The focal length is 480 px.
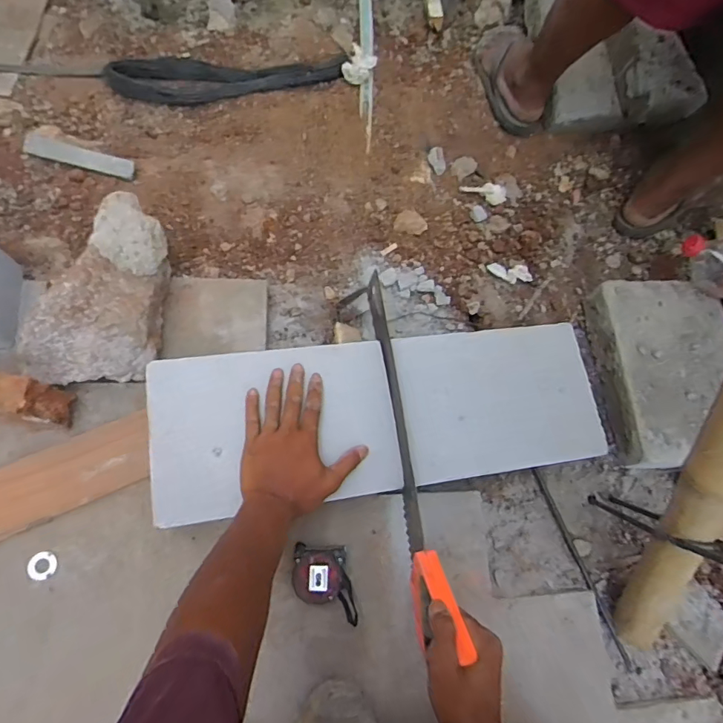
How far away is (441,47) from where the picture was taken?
1.025 m

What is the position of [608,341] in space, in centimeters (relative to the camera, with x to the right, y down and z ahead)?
(40.1, -3.3, 78.1)

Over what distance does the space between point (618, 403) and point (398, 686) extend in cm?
51.7

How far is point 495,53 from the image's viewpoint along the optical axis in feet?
3.257

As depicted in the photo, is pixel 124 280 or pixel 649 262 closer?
pixel 124 280

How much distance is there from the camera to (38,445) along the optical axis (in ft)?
2.051

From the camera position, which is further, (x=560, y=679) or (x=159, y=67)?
(x=159, y=67)

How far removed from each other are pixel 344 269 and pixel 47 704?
0.703 meters

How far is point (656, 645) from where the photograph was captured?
2.228 ft

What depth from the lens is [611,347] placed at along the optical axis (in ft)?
2.538

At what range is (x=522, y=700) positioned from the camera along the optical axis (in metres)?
0.614

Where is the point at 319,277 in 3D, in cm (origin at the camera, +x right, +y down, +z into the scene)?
(-7.1, -14.2, 81.0)

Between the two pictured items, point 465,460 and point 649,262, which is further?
point 649,262

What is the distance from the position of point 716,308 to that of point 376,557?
2.210 ft

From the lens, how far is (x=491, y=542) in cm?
69.4

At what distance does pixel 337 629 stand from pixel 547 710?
11.37 inches

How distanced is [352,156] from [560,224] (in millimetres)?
412

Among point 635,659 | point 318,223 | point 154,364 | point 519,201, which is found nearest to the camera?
point 154,364

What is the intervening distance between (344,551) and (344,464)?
0.122 m

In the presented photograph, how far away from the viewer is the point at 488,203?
91.7cm

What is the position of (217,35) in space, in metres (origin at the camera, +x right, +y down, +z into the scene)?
(-0.299, -0.679, 1.001)

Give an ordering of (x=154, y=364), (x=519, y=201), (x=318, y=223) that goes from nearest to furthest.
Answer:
(x=154, y=364)
(x=318, y=223)
(x=519, y=201)

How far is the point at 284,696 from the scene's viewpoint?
22.62 inches
